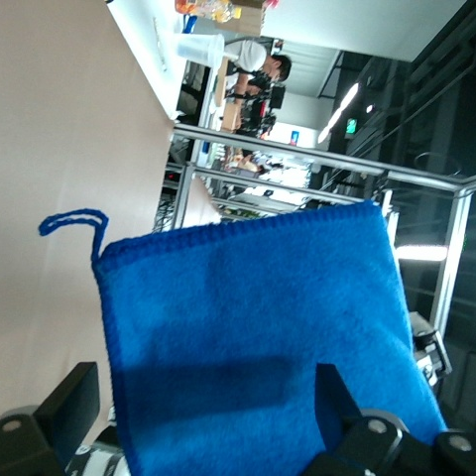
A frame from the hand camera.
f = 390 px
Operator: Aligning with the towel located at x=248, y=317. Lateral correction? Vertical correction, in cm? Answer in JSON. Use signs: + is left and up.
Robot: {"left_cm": -1.8, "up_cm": 2.9}
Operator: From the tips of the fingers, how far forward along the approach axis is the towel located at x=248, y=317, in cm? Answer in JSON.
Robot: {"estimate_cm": 0.7}
